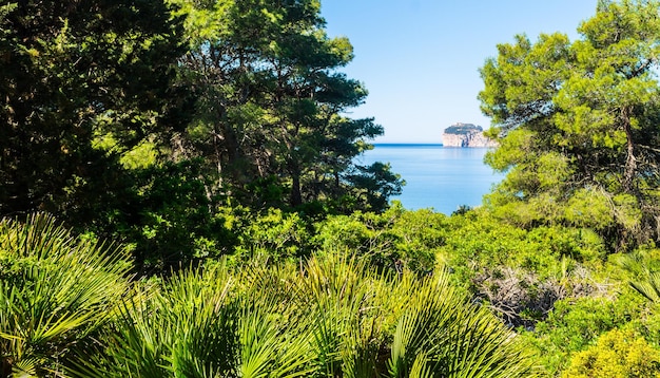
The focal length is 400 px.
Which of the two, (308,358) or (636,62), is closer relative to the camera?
(308,358)

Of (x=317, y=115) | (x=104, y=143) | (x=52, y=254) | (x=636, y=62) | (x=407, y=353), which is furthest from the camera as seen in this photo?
(x=317, y=115)

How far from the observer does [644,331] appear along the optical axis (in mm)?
4773

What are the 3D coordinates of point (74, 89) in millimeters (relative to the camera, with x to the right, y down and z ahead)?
(-4782, -1863, 7543)

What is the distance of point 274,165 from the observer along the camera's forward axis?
18766mm

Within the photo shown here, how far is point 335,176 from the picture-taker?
76.4ft

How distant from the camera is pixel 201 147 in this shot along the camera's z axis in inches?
673

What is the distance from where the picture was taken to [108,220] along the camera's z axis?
26.4ft

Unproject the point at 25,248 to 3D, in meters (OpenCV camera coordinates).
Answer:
(-3.38, 0.66, 4.48)

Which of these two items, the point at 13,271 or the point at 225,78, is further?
the point at 225,78

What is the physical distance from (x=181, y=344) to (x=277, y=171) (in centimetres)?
1727

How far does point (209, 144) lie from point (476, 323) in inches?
620

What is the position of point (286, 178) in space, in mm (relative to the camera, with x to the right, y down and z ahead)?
(-2253, -516, 20766)

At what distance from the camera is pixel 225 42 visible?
51.7ft

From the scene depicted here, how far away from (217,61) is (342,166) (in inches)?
324

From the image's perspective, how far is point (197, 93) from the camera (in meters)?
13.7

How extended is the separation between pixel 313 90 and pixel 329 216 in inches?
514

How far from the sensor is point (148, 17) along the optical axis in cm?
967

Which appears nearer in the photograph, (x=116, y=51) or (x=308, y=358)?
(x=308, y=358)

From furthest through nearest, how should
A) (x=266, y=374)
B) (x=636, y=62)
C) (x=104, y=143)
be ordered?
(x=636, y=62)
(x=104, y=143)
(x=266, y=374)

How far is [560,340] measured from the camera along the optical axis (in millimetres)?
5016

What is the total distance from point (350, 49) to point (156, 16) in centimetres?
1547

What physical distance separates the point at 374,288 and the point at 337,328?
40.4 inches
